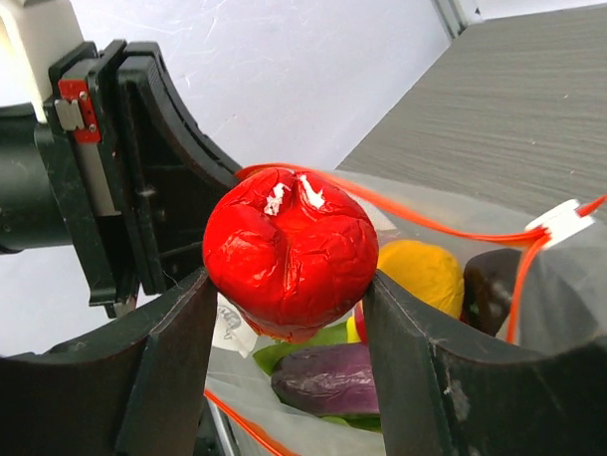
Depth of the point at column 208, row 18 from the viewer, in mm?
553 mm
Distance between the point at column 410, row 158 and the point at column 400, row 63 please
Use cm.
25.7 cm
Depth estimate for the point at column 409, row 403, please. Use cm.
8.8 cm
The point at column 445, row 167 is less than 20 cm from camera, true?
No
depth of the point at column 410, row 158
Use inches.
21.9 in
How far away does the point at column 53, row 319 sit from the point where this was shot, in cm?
60.3 cm
